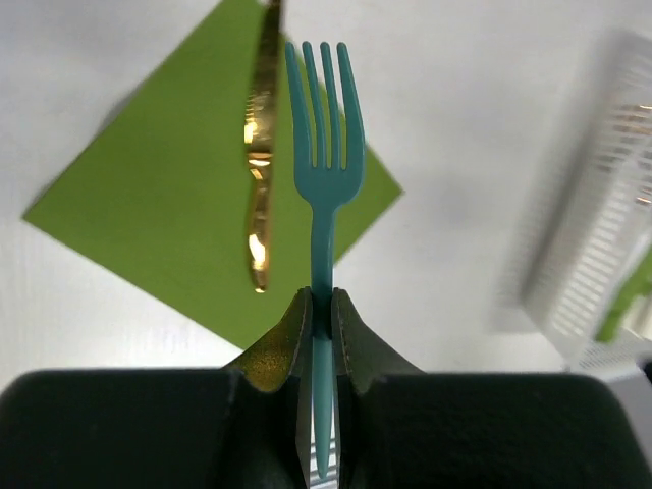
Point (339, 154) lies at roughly 12.4 centimetres from the camera.
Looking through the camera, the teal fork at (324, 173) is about 12.5 centimetres away.
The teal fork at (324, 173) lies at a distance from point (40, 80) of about 19.2 centimetres.
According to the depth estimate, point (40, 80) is 21.5 centimetres from the camera.
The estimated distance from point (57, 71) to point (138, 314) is 16.4 centimetres.
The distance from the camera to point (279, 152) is 29.1 centimetres.
